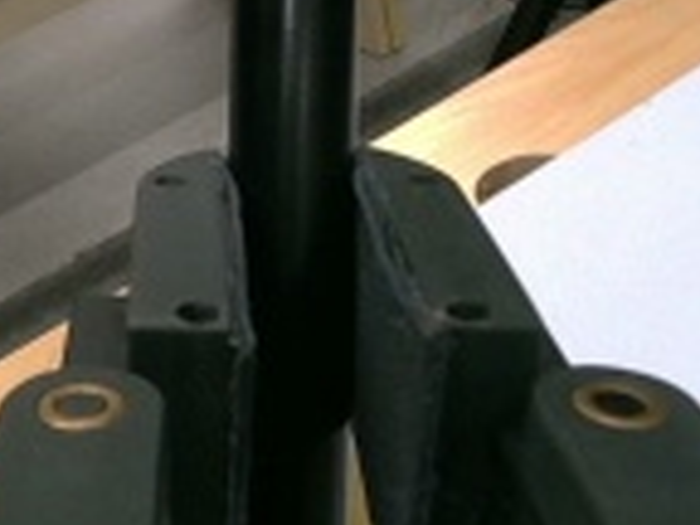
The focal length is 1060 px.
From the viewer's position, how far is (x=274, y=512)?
9.9 centimetres

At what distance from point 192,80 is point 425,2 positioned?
44.8cm

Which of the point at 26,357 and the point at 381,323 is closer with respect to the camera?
the point at 381,323

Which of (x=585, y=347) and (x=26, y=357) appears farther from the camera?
(x=26, y=357)

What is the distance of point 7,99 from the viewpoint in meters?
1.97

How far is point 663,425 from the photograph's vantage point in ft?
0.24

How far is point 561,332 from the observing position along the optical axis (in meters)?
0.38

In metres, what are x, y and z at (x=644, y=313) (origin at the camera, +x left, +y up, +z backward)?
(-0.097, -0.016, -0.379)

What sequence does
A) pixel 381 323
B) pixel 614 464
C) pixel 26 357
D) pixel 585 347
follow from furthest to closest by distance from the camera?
pixel 26 357
pixel 585 347
pixel 381 323
pixel 614 464

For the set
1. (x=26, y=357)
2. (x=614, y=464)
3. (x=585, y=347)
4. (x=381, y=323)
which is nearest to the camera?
(x=614, y=464)

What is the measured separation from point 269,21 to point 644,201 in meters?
0.35

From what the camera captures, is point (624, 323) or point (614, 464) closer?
point (614, 464)

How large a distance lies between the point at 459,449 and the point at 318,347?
0.075 ft

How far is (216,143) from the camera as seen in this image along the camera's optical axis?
1716 mm

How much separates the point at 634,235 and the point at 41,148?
5.083 feet

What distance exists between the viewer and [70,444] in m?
0.07

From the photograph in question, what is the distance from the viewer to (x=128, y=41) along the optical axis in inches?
81.19

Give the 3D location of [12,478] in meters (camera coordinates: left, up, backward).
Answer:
(0.020, -0.013, -0.062)

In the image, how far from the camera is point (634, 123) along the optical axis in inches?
18.23

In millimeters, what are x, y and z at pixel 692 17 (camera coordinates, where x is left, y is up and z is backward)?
(-170, 125, -555)

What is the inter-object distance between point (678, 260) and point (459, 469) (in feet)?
1.09

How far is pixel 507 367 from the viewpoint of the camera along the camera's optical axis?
0.08 meters
